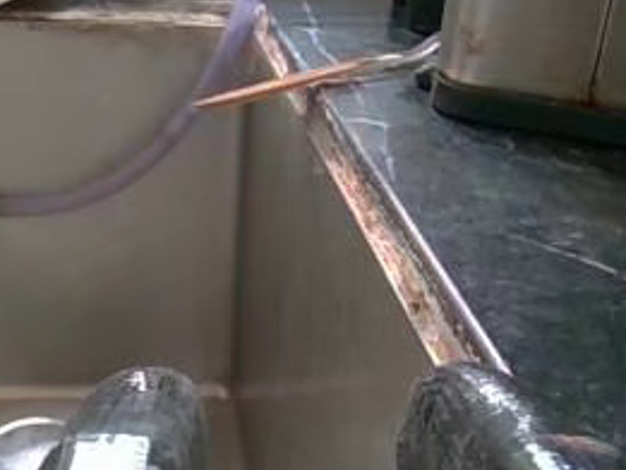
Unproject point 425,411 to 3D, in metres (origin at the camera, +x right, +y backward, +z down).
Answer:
(0.011, -0.097, 0.018)

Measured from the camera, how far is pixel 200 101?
1.639 ft

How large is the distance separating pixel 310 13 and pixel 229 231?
127 mm

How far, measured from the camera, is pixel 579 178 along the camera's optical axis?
289 mm

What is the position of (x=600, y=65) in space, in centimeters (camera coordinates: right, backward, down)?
(9.0, -31.8, -5.2)

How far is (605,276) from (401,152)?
9.4 centimetres

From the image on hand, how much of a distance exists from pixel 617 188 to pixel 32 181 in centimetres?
33.3

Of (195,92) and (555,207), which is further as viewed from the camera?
(195,92)

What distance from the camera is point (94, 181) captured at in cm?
52.1

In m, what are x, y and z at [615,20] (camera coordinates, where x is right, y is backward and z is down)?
(0.092, -0.312, -0.065)

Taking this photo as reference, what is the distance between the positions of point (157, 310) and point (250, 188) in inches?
4.18

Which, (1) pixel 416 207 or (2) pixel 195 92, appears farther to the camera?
(2) pixel 195 92

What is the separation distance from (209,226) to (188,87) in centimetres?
7.7

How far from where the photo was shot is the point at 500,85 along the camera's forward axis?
328 millimetres

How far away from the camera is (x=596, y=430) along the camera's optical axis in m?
0.161

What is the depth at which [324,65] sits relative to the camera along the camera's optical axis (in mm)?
390

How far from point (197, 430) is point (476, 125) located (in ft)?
0.841

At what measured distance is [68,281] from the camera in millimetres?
540

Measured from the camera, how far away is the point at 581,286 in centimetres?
21.8

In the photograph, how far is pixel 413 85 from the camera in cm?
37.1
